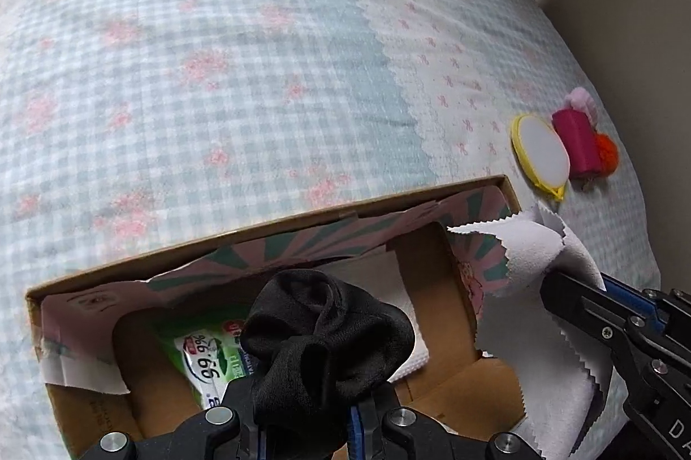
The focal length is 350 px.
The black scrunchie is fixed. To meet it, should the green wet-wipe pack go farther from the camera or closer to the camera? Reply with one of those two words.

closer

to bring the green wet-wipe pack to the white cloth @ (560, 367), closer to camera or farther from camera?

closer

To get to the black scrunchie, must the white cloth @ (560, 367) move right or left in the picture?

left

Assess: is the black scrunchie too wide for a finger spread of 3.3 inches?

no

